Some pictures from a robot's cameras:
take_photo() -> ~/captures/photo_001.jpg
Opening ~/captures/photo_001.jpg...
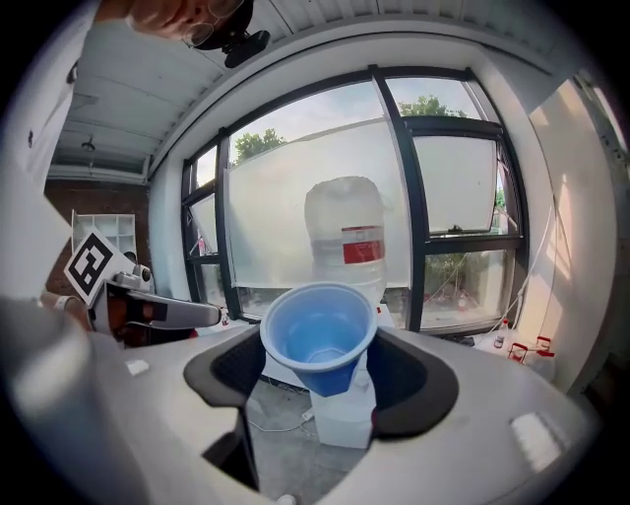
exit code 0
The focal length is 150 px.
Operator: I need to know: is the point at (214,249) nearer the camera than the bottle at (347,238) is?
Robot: No.
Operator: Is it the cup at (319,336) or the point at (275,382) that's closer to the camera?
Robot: The cup at (319,336).
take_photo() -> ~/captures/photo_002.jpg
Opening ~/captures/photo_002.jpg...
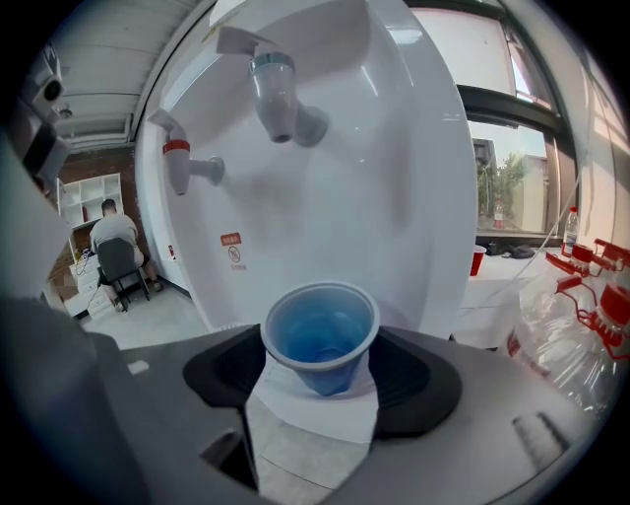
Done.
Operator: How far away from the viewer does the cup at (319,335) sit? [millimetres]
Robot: Roughly 107 mm.
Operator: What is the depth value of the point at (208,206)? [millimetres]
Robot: Roughly 141 mm.
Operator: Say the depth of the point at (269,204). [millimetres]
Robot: Roughly 116 mm.
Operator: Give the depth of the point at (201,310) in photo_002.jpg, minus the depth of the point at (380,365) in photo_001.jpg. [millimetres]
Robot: 98 mm.
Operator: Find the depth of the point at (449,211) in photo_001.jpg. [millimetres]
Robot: Roughly 760 mm.
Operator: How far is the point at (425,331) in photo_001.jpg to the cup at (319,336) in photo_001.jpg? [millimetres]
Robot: Roughly 1195 mm.
